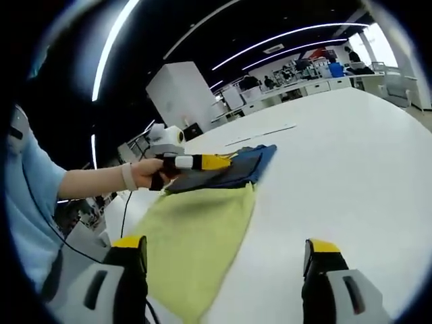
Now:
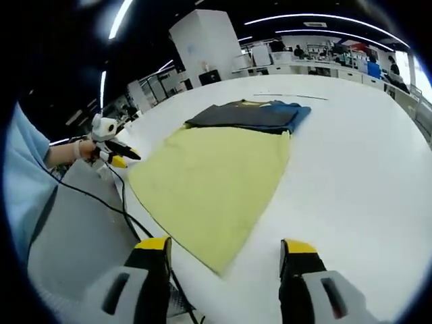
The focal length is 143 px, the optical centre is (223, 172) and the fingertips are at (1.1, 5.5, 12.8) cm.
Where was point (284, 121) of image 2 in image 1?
[248, 171]
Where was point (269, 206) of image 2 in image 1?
[235, 261]
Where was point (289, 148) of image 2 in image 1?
[253, 198]
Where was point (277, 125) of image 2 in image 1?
[241, 177]
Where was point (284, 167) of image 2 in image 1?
[248, 220]
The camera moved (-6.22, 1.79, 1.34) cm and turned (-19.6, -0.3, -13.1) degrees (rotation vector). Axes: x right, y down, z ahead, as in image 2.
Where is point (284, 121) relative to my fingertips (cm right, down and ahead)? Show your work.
Match in image 1: (248, 171)
Lens distortion: too large to triangulate
Depth ≈ 25.8 cm
Right of the camera ≈ 12.5 cm
Down from the camera ≈ -10.2 cm
From the fingertips = (right, down, depth) − fingertips = (12.5, -10.2, 25.8) − (1.1, 5.5, 12.8) = (11.4, -15.7, 13.0) cm
Would closing now pinch that exact spot? no
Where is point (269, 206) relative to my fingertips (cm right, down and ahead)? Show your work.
Match in image 1: (235, 261)
Lens distortion: too large to triangulate
Depth ≈ 15.1 cm
Right of the camera ≈ 5.2 cm
Down from the camera ≈ 3.8 cm
From the fingertips = (right, down, depth) − fingertips = (5.2, 3.8, 15.1) − (1.1, 5.5, 12.8) = (4.1, -1.7, 2.3) cm
Would closing now pinch that exact spot? no
